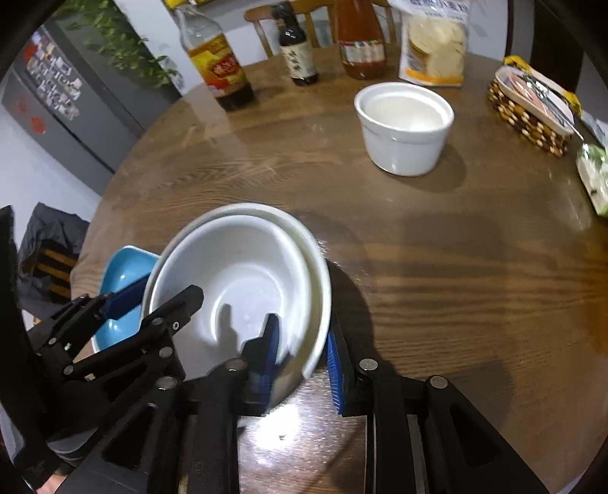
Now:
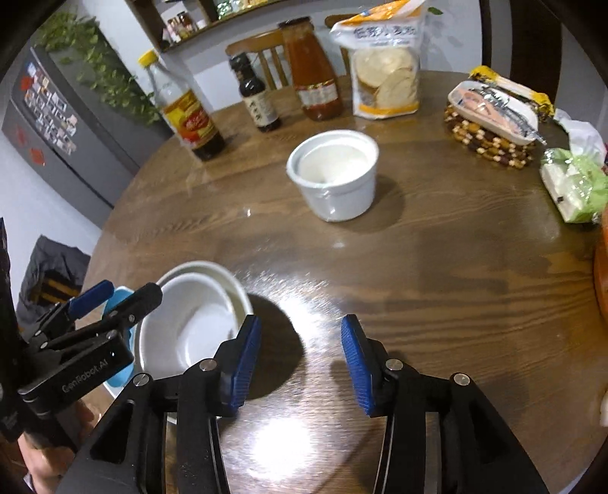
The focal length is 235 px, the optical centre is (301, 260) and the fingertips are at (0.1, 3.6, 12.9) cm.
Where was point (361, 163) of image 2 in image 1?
[432, 119]
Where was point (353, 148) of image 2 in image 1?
[423, 102]
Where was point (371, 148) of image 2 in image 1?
[445, 105]
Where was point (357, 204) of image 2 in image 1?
[424, 160]
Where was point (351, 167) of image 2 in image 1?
[419, 122]
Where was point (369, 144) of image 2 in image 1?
[442, 102]
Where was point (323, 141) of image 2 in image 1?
[388, 91]
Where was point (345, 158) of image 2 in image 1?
[412, 111]
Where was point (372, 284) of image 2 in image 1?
[439, 247]
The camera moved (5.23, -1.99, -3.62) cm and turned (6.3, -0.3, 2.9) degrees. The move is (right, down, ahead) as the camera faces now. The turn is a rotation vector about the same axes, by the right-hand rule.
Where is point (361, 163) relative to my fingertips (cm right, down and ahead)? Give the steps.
Match in image 1: (432, 119)
Lens distortion: too large to triangulate
Depth by eye ≈ 21.8 cm
Right of the camera ≈ 6.1 cm
Down from the camera ≈ -9.9 cm
Offset = (right, down, depth) - fingertips = (6.1, -9.9, 21.8) - (0.1, 3.6, 12.9) = (6.0, -13.5, 8.9) cm
If I closed now, would that point be between the fingertips? no
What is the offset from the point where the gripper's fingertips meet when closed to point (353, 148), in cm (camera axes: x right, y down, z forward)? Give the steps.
Match in image 1: (423, 102)
Lens distortion: too large to triangulate
Depth by eye ≈ 21.6 cm
Right of the camera ≈ 5.3 cm
Down from the camera ≈ -11.5 cm
Offset = (right, down, depth) - fingertips = (5.3, -11.5, 21.6) - (0.1, 3.6, 12.9) = (5.2, -15.1, 8.7) cm
If I closed now, would that point be between the fingertips? no
